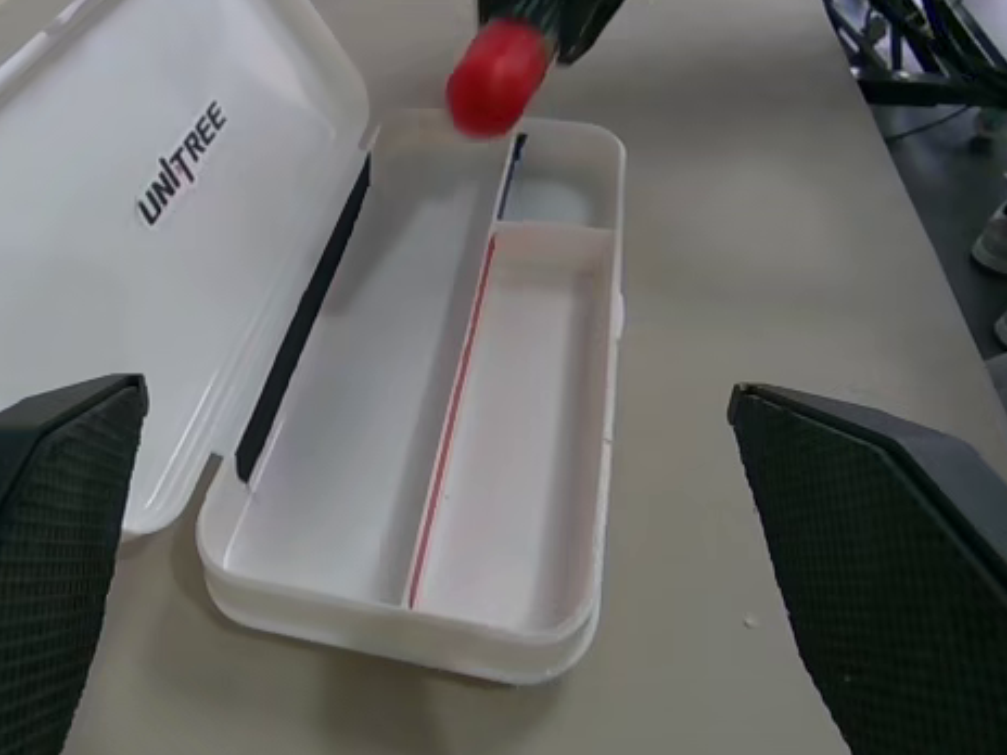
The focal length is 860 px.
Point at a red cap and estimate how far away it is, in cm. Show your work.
Location: (493, 85)
Endpoints: (464, 58), (530, 99)
Span in the image = sqrt((530 - 464)^2 + (99 - 58)^2) = 78 px
Real span: about 2.0 cm
Depth = focal length * real span / span in the image = 860 * 2.0 / 78 = 22.1 cm
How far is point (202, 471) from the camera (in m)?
0.21
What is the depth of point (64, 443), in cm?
7.8
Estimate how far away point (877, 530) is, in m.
0.07
